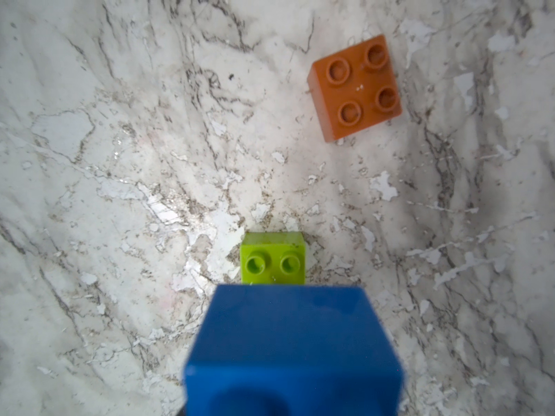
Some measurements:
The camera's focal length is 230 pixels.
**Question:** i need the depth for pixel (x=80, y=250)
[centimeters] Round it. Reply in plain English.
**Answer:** In camera coordinates, pixel (x=80, y=250) has a depth of 13 centimeters.

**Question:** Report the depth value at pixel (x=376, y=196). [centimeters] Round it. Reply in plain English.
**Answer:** The depth of pixel (x=376, y=196) is 13 centimeters.

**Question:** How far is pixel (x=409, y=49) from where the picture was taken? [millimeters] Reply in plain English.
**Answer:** From where the picture was taken, pixel (x=409, y=49) is about 115 millimeters away.

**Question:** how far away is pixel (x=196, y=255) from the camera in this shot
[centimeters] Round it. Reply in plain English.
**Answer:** Pixel (x=196, y=255) has a depth from the camera of 13 centimeters.

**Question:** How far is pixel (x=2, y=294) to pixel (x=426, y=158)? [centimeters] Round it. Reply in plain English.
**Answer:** As the crow flies, pixel (x=2, y=294) to pixel (x=426, y=158) is 25 centimeters.

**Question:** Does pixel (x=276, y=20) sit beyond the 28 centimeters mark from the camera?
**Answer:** no

